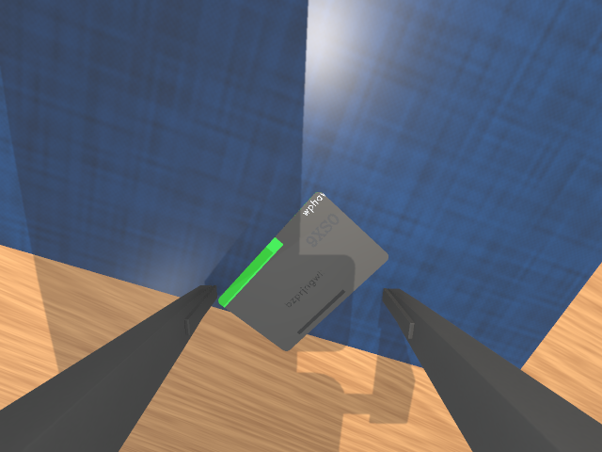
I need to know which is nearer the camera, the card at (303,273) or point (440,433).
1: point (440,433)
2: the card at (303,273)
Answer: 2
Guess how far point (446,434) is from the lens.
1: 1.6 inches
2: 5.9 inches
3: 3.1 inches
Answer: 2
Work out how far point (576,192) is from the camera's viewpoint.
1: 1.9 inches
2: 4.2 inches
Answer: 2
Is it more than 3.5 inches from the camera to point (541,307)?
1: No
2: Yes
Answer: 2
